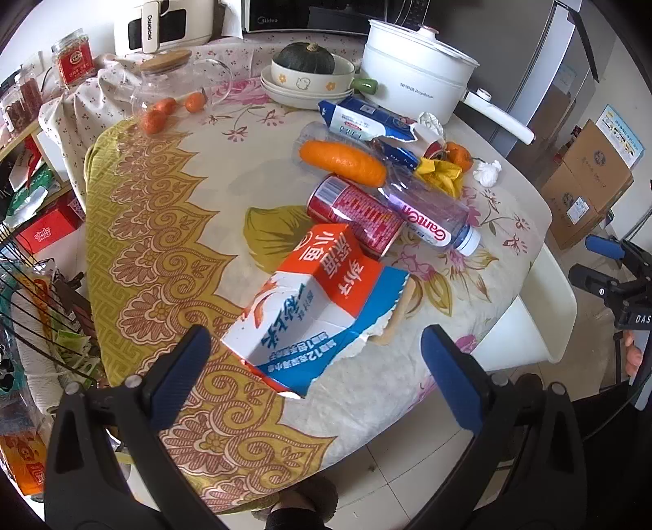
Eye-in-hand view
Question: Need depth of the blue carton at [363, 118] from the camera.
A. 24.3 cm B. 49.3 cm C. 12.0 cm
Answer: A

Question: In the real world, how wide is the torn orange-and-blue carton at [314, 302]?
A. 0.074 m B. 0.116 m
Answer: A

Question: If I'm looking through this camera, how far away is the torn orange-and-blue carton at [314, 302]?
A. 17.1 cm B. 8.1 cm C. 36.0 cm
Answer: A

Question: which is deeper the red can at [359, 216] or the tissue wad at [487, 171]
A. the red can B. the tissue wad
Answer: B

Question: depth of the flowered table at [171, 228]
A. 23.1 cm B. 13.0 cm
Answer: A

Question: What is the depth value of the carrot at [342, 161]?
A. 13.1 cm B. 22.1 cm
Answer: B

